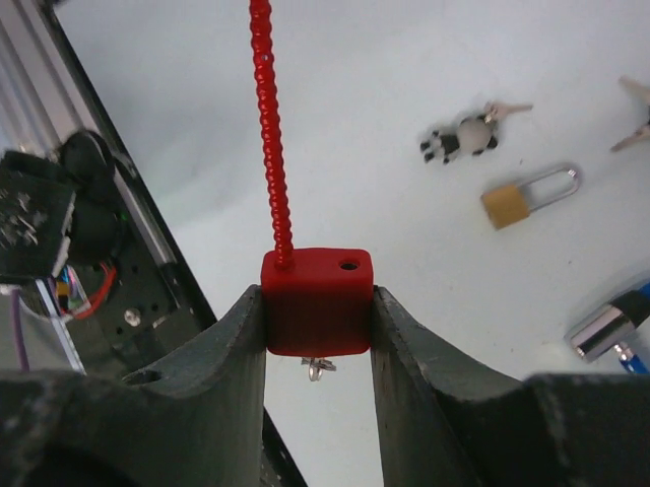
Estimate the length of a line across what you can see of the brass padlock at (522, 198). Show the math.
Actual span ≈ 7.7 cm
Edges: (487, 212), (579, 176)
Span in pixels = √((579 - 487)² + (212 - 176)²) = 99 px
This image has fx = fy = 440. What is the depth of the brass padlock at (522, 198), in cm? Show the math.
Distance from the camera = focal length × actual span / span in pixels = 440 × 7.7 / 99 = 34.2 cm
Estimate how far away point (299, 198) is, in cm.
37.7
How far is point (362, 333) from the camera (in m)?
0.132
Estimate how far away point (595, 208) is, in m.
0.331
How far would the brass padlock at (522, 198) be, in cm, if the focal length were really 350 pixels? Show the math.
Distance from the camera = focal length × actual span / span in pixels = 350 × 7.7 / 99 = 27.2 cm
